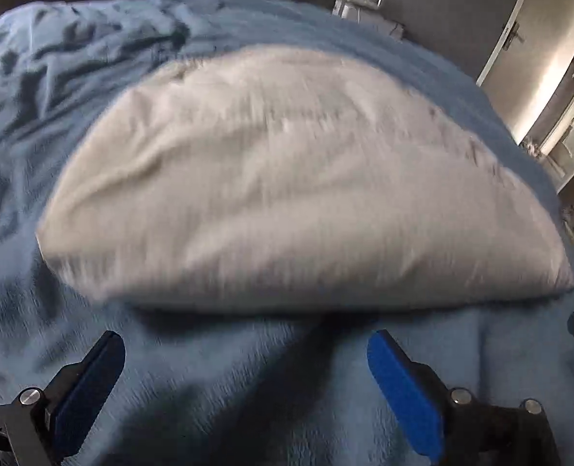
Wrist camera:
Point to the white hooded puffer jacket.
I don't see the white hooded puffer jacket anywhere in the frame.

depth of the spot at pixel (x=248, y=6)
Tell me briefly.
Looks like 555 millimetres.

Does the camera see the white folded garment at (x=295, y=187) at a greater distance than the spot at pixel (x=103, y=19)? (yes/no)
No.

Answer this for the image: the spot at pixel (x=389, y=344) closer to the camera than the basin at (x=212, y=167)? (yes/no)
The camera can't see the basin from here.

